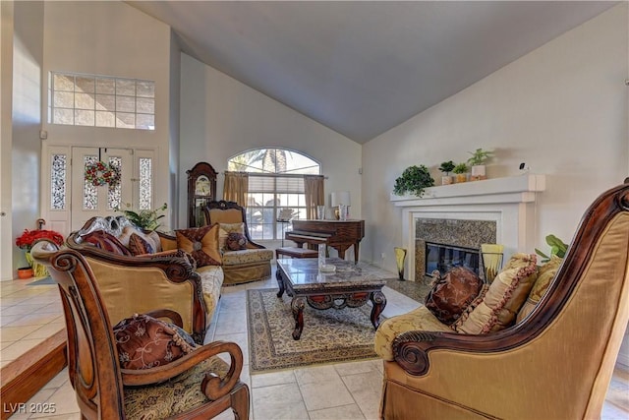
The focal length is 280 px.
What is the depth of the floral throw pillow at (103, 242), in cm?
215.0
